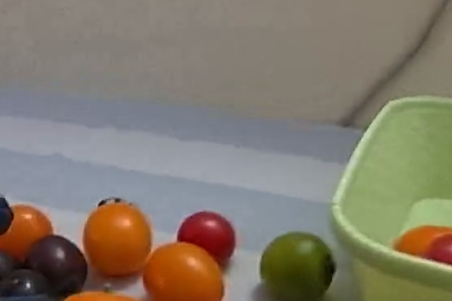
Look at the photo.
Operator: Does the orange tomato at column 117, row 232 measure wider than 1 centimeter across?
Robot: Yes
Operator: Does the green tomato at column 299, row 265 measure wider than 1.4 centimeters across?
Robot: Yes
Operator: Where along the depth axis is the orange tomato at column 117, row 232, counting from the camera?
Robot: 26.1 centimeters
